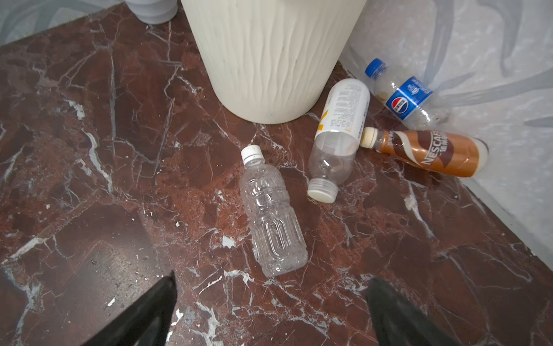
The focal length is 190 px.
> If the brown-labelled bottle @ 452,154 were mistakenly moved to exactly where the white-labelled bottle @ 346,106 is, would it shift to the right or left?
Left.
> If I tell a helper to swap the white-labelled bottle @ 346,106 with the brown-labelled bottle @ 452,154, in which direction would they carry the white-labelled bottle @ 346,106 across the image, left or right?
Right.
